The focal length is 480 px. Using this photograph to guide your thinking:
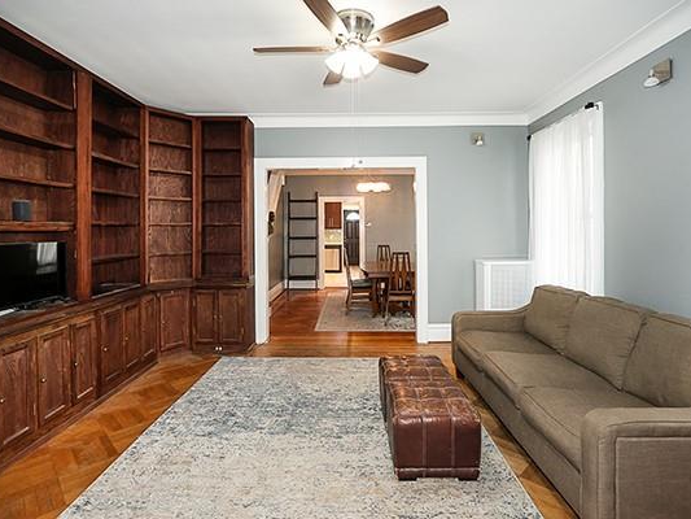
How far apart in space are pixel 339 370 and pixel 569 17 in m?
3.41

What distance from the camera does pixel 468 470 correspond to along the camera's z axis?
2.48m

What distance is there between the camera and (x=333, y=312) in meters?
8.21

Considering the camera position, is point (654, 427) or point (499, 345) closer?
point (654, 427)

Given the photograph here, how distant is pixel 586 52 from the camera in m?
3.73

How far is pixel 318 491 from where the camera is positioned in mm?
2424

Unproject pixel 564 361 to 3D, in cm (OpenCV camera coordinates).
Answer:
(148, 69, 324)

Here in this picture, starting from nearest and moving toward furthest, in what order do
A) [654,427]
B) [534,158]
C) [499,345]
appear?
[654,427] < [499,345] < [534,158]

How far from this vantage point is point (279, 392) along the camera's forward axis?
4024 millimetres

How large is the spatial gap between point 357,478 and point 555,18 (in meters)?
3.08

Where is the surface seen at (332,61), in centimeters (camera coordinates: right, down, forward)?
(-8, -118, 290)

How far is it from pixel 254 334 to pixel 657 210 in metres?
4.29

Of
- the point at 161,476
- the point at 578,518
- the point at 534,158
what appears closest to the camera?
the point at 578,518

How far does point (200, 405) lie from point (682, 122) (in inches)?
152

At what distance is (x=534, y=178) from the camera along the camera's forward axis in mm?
5278

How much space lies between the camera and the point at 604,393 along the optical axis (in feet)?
8.52

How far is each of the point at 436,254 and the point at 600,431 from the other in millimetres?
4034

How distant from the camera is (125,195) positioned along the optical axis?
4693 mm

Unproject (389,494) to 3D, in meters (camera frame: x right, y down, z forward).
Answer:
(0.22, 1.16, 2.38)

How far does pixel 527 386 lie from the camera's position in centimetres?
276

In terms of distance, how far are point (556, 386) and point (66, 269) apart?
11.6 ft

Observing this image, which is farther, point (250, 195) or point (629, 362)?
point (250, 195)

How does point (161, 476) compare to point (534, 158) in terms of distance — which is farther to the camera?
point (534, 158)
